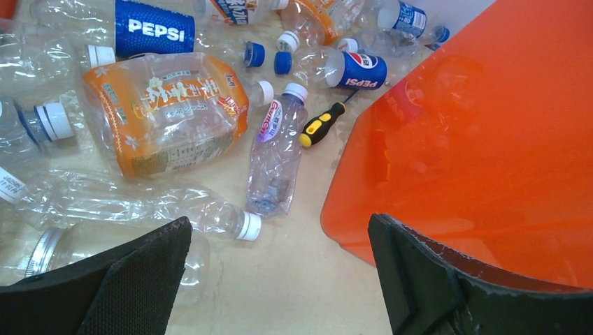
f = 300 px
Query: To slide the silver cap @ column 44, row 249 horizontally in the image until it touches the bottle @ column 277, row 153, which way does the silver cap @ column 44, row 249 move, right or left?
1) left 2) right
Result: 2)
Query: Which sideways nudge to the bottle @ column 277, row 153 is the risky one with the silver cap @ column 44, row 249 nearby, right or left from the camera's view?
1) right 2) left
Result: 2)
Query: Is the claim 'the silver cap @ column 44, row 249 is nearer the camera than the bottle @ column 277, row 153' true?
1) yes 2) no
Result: 1)
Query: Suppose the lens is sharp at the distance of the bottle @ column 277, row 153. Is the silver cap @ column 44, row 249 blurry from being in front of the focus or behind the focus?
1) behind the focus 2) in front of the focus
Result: 2)
